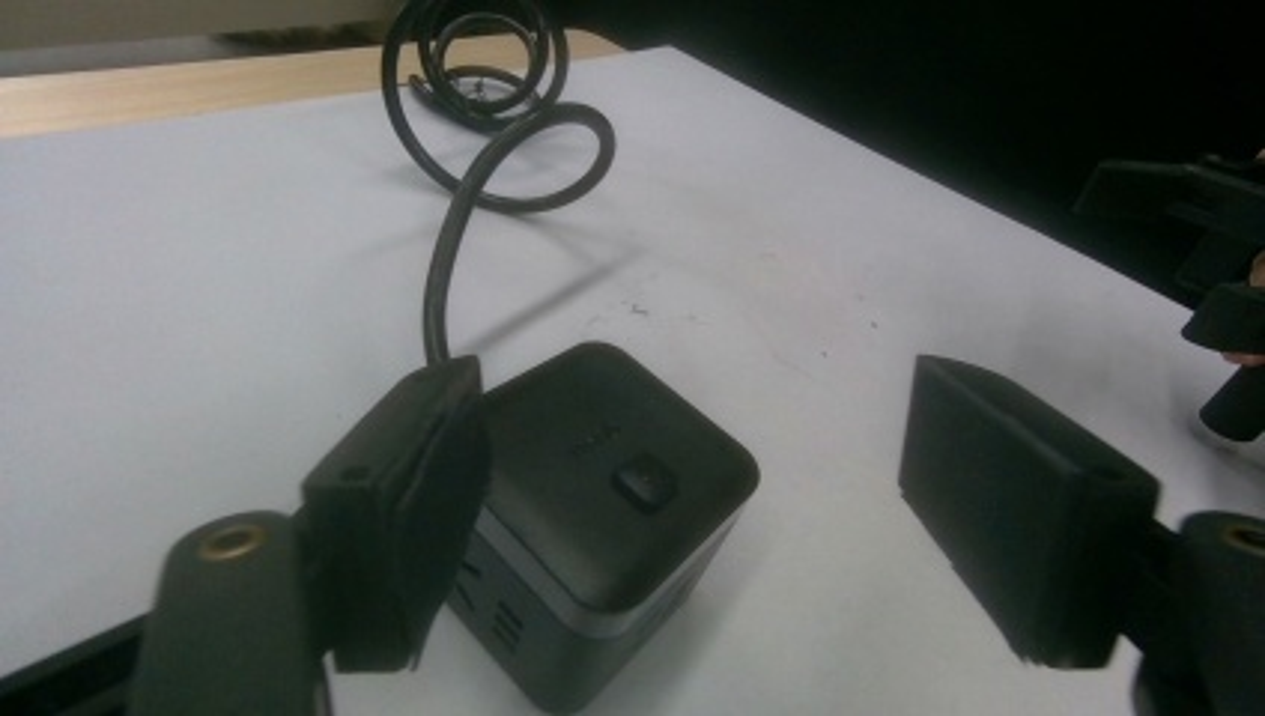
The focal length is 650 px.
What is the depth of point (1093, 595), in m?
0.07
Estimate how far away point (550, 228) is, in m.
0.31
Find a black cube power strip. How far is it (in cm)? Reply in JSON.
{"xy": [625, 481], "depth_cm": 14.0}
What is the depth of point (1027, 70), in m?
0.57
